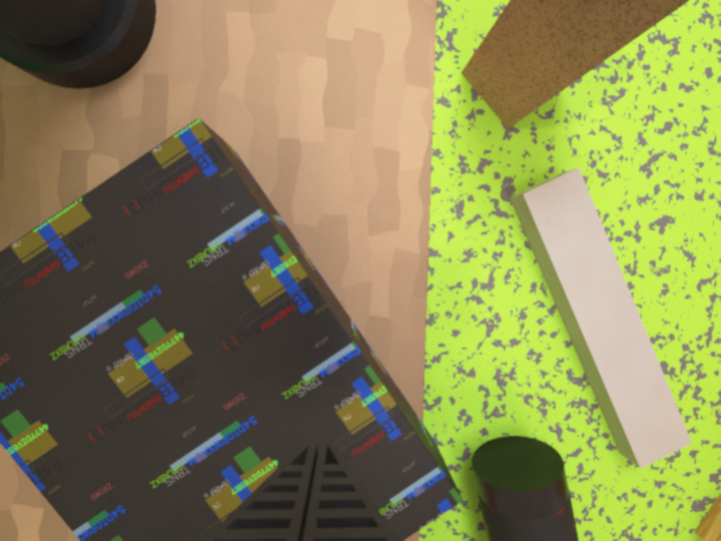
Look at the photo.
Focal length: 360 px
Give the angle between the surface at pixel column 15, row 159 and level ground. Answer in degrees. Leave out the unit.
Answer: 0
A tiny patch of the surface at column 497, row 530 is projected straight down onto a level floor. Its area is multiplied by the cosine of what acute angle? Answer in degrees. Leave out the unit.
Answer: 63
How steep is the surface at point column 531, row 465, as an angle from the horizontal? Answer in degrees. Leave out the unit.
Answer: 90
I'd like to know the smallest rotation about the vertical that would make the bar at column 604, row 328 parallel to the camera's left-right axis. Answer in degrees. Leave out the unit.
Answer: 65
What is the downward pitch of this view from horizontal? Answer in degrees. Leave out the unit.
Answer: 85
